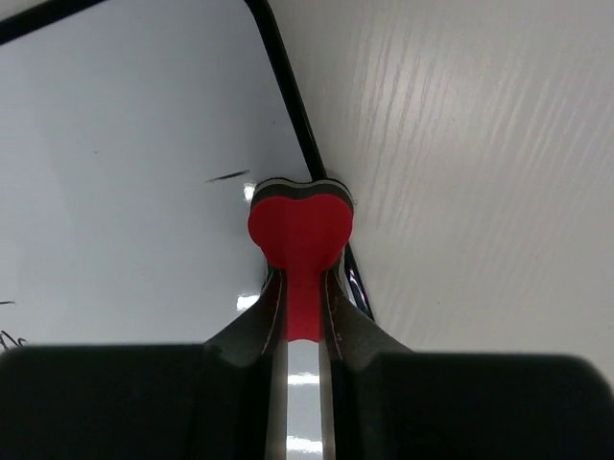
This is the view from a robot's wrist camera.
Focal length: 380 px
(1) Tell me the distance from the viewpoint to the short black stroke near column 227, row 176.
[A] 3.1 cm
[B] 31.4 cm
[C] 14.5 cm
[D] 6.7 cm
Solution: C
(2) Is the separation between the red bone-shaped eraser near column 299, row 244 and the camera under 30 cm?
[A] Yes
[B] No
Solution: A
(3) For this image, determine the depth of the point at column 434, row 158.
[A] 7.7 cm
[B] 48.4 cm
[C] 26.2 cm
[D] 14.2 cm
Solution: D
(4) Check whether the point at column 117, row 262 lies at a greater depth than the point at column 314, row 217.
[A] Yes
[B] No
Solution: A
(5) How distant is the short black stroke near column 227, row 176 from the red bone-shaped eraser near column 299, row 244?
[A] 0.9 cm
[B] 7.9 cm
[C] 1.9 cm
[D] 3.9 cm
Solution: D
(6) How far do you reckon the point at column 80, row 142 is from the point at column 314, row 217?
[A] 5.1 cm
[B] 2.9 cm
[C] 9.1 cm
[D] 16.3 cm
Solution: C
